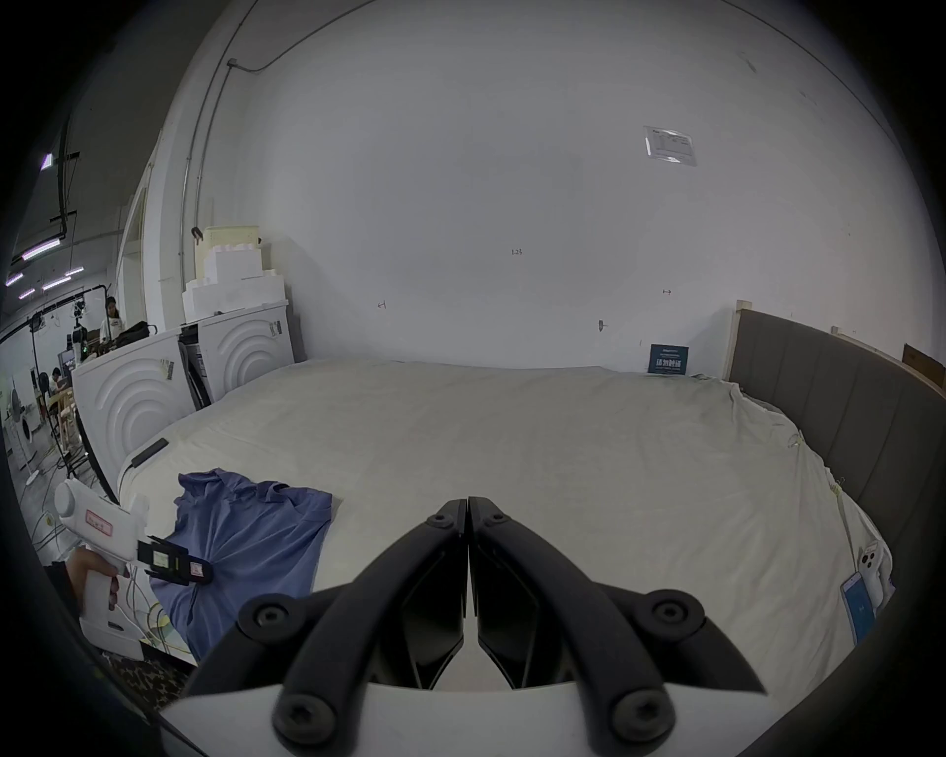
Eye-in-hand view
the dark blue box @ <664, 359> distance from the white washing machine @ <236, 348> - 192.4 cm.
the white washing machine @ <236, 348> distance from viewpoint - 102.1 cm.
